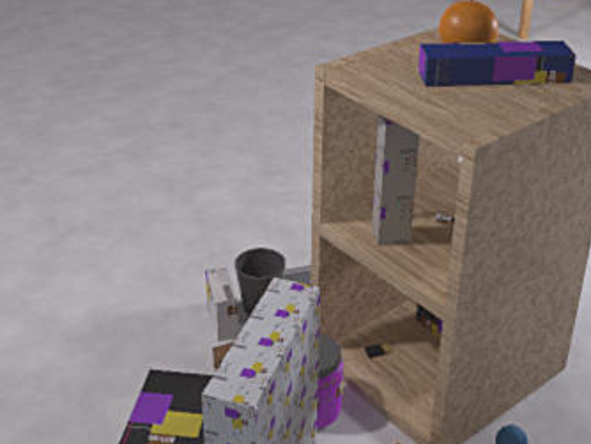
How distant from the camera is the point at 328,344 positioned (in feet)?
4.11

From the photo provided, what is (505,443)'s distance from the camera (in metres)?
1.20

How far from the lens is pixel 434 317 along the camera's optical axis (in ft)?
4.54

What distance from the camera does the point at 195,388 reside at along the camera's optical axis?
130.5cm

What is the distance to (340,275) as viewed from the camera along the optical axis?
132.5 centimetres

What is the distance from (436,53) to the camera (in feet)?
3.52

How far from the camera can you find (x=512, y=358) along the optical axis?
1.23 metres

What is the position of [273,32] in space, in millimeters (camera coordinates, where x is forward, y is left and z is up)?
(2449, 58, 512)

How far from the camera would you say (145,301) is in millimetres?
1498

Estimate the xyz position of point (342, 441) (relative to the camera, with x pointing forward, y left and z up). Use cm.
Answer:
(125.1, -6.5, -29.3)

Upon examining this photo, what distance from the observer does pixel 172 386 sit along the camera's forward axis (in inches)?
51.49

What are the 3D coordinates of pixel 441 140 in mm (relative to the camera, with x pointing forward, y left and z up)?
(995, -161, 90)
